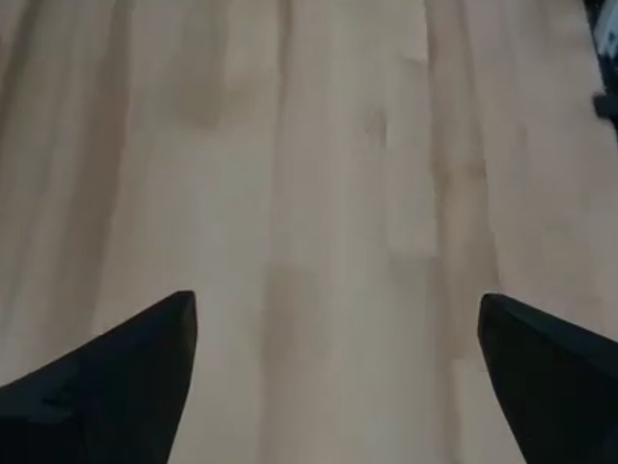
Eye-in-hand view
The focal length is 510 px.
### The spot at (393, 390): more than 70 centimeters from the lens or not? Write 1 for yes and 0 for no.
0

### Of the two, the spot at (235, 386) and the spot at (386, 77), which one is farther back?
The spot at (386, 77)

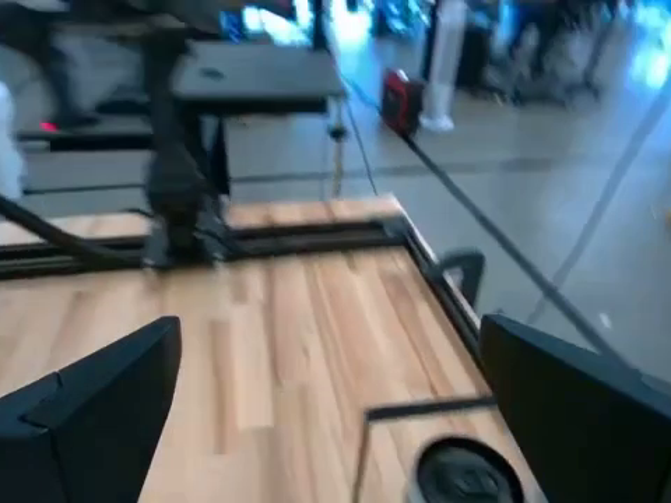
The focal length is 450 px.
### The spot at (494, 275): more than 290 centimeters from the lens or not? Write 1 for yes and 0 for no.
0

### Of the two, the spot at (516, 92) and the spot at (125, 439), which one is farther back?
The spot at (516, 92)

